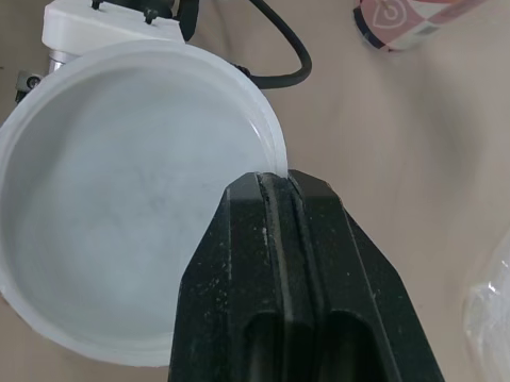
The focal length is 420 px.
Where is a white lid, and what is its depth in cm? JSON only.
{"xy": [107, 170], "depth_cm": 10.4}
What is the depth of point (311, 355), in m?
0.057
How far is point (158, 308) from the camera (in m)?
0.099
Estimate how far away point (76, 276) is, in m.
0.097
